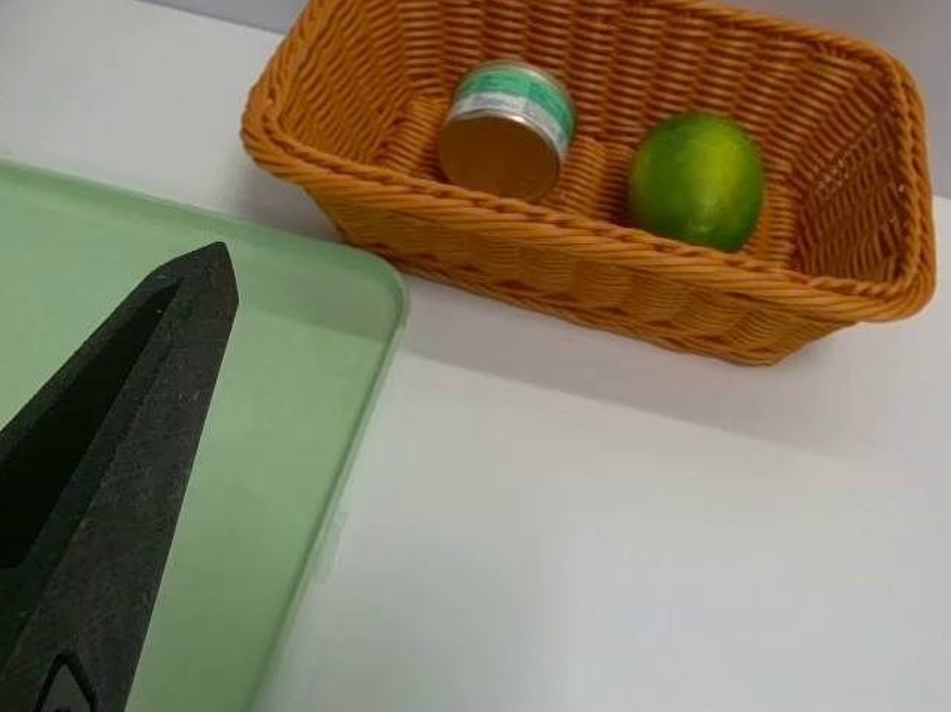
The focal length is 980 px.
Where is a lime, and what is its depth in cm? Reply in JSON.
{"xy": [694, 164], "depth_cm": 45.3}
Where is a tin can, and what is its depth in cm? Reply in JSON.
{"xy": [508, 117], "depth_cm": 45.8}
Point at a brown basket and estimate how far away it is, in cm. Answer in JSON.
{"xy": [435, 5], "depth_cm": 52.2}
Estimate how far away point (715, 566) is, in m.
0.402
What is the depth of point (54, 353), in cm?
41.9
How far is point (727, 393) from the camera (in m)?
0.465
